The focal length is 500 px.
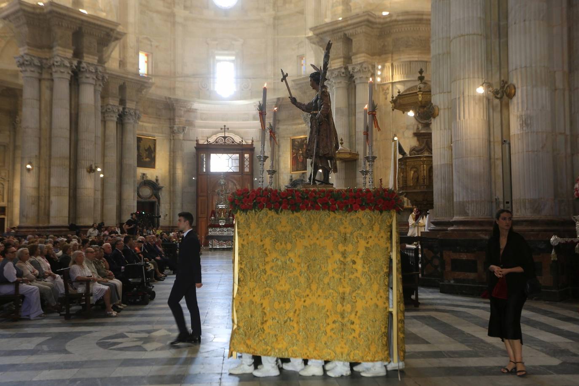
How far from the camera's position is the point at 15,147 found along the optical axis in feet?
84.4

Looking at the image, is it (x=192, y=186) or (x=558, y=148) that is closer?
(x=558, y=148)

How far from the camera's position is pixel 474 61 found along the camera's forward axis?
11133mm

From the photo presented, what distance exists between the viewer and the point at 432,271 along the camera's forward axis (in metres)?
12.4

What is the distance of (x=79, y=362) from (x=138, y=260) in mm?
6207

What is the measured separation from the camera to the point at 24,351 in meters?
6.29

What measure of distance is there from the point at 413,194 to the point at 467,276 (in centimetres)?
377

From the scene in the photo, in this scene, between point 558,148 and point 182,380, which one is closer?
point 182,380

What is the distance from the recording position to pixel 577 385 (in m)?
4.85

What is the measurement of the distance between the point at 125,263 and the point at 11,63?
61.6ft

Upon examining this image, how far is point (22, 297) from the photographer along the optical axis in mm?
8609

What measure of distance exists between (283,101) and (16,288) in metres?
22.9

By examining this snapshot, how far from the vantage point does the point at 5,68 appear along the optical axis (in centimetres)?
2419

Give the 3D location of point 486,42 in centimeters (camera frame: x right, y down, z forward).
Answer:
(448, -341, 1135)

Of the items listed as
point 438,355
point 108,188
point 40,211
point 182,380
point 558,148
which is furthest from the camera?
point 108,188

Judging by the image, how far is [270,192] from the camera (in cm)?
543

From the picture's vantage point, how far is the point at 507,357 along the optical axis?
588 cm

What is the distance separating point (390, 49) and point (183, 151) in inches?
569

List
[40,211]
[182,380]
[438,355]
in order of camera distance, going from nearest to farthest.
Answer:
[182,380], [438,355], [40,211]

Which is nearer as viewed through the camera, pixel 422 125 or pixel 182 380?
pixel 182 380

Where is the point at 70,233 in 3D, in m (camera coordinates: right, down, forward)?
(-8.57, 1.57, 19.52)

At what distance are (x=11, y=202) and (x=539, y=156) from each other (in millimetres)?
24401

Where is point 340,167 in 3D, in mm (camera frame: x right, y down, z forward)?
(2220, -1133, 21844)
